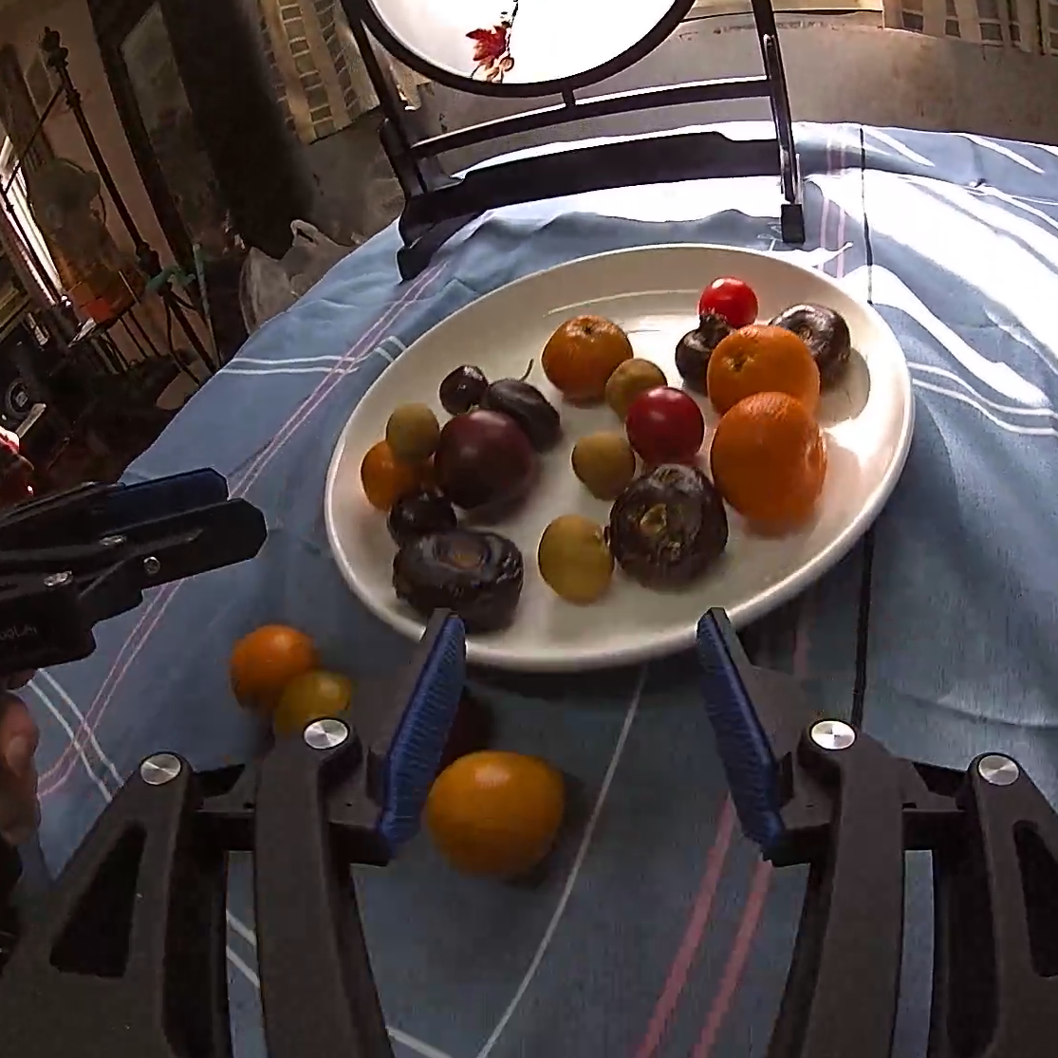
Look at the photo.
Pushing the white plate near (644, 289) to the big orange near (766, 452) moves it, in depth from the camera, closer
In image terms, the vertical direction the wrinkled dark fruit near (665, 533) must move to reach the white plate near (644, 289) is up.
Sliding the white plate near (644, 289) over to the big orange near (766, 452) would move it in the image in this vertical direction: down.
Pushing the white plate near (644, 289) to the wrinkled dark fruit near (665, 533) moves it, in depth from the camera, closer
The horizontal direction the small tan round fruit near (603, 456) must move in the image to reach the big orange near (766, 452) is right.
The position of the small tan round fruit near (603, 456), relative to the white plate near (644, 289) in the camera's left/right, up/down and forward/back directions, is 28 mm left, 99 mm down and 96 mm back.
